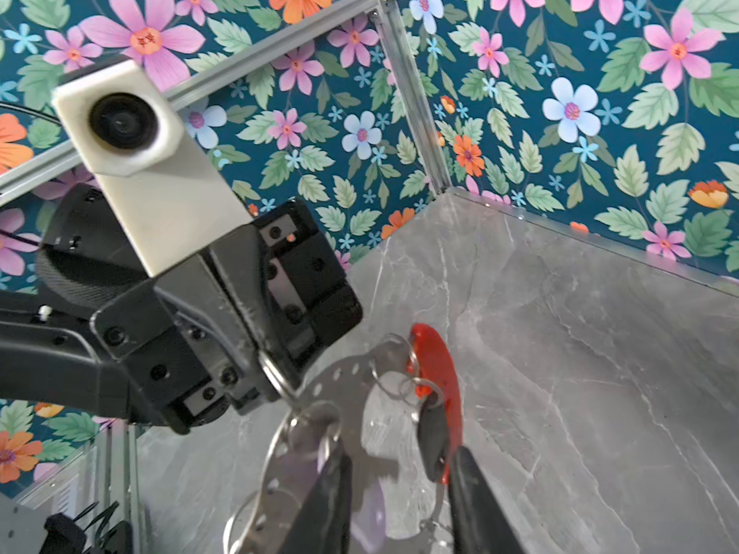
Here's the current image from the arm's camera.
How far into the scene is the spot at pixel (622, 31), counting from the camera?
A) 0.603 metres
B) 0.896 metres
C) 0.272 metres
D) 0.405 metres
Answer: D) 0.405 metres
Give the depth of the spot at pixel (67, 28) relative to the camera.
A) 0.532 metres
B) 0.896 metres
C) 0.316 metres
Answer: A) 0.532 metres
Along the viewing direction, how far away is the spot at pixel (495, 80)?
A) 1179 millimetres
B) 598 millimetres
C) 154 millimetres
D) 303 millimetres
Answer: B) 598 millimetres
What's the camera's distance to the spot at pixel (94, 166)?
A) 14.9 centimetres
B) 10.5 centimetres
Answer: A) 14.9 centimetres
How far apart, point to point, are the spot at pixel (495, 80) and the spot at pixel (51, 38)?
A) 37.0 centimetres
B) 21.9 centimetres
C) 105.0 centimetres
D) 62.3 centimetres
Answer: D) 62.3 centimetres
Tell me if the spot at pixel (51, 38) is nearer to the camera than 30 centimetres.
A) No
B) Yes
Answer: A) No
